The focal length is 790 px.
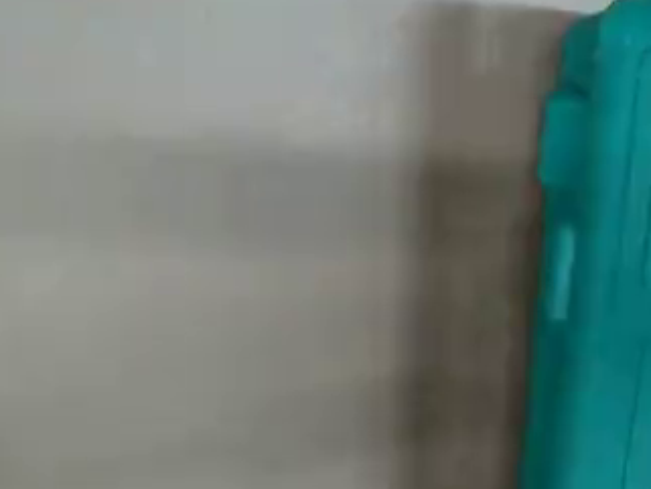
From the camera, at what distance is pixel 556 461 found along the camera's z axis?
0.23 m

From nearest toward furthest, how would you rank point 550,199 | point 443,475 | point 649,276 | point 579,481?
point 649,276, point 579,481, point 550,199, point 443,475

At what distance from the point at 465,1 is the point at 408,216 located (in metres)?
0.08

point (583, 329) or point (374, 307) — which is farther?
point (374, 307)

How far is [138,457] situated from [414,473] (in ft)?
0.37

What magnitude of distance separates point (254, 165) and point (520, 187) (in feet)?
0.36

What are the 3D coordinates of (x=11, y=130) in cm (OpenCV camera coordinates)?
(-8.7, -3.1, 24.3)

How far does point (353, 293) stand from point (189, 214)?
0.07 meters

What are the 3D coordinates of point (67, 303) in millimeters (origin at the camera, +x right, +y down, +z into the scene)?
(-78, 19, 256)

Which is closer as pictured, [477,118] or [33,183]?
[33,183]

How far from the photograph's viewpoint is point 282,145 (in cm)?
27.5

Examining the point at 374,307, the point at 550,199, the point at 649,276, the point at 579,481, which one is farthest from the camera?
the point at 374,307

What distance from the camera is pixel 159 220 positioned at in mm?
263

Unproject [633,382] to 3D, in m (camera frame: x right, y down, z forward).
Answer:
(0.084, 0.037, 0.202)

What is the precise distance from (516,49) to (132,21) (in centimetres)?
14.0

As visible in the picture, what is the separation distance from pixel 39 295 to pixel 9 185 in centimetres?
3.3

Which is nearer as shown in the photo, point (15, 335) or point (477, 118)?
point (15, 335)

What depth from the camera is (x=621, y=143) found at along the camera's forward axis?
0.659 feet

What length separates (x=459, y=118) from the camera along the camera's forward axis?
11.81 inches

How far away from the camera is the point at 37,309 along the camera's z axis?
0.829 ft

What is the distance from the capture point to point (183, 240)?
10.51 inches

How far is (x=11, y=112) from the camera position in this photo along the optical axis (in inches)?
9.55

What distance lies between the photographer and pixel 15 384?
9.97 inches
